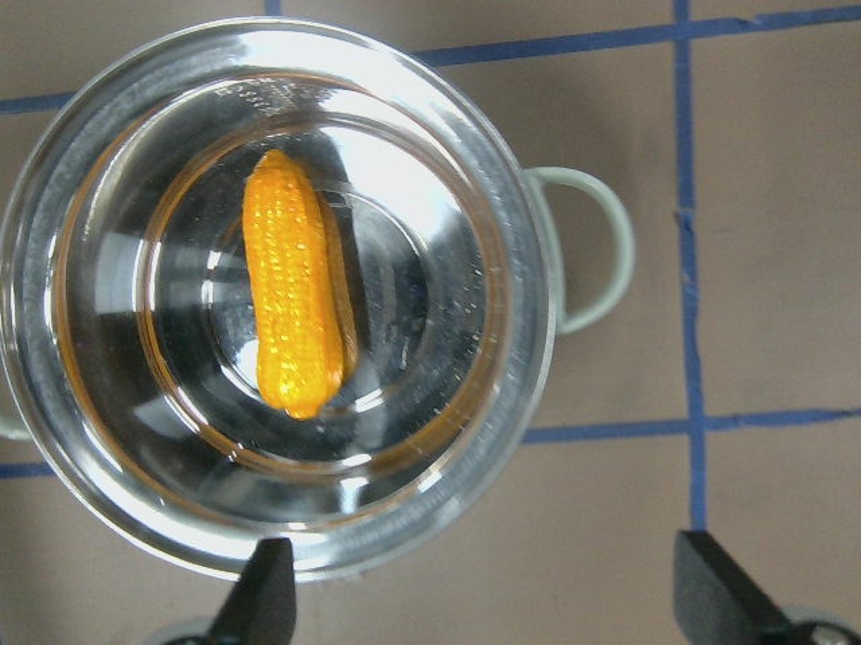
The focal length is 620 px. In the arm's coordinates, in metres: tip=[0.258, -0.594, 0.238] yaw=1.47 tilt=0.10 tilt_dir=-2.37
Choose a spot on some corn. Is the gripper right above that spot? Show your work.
Corn: pixel (306, 328)
Going straight down, the gripper lands at: (481, 449)
Offset right in the picture ~ -0.088 m
Offset up in the picture ~ 0.052 m
Picture right, in the arm's axes = (cos(yaw), sin(yaw)) = (cos(1.47), sin(1.47)) = (0.101, 0.995)
Picture up, in the arm's axes = (-sin(yaw), cos(yaw)) = (-0.995, 0.101)
Move = offset right * picture right + offset up * picture up = -0.088 * (0.101, 0.995) + 0.052 * (-0.995, 0.101) = (-0.061, -0.082) m
New position = tip + move = (0.258, -0.594) + (-0.061, -0.082) = (0.197, -0.676) m
Distance to move = sqrt((-0.061)**2 + (-0.082)**2) = 0.102 m
Lined up (within 0.02 m)? 0.102 >= 0.02, so no
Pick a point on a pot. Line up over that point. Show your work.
Pot: pixel (129, 336)
Going straight down, the gripper lands at: (481, 449)
Offset right in the picture ~ -0.176 m
Offset up in the picture ~ 0.051 m
Picture right, in the arm's axes = (cos(yaw), sin(yaw)) = (cos(1.47), sin(1.47)) = (0.101, 0.995)
Picture up, in the arm's axes = (-sin(yaw), cos(yaw)) = (-0.995, 0.101)
Move = offset right * picture right + offset up * picture up = -0.176 * (0.101, 0.995) + 0.051 * (-0.995, 0.101) = (-0.069, -0.170) m
New position = tip + move = (0.258, -0.594) + (-0.069, -0.170) = (0.189, -0.764) m
Distance to move = sqrt((-0.069)**2 + (-0.170)**2) = 0.183 m
Already lined up (within 0.02 m)? 0.183 >= 0.02, so no
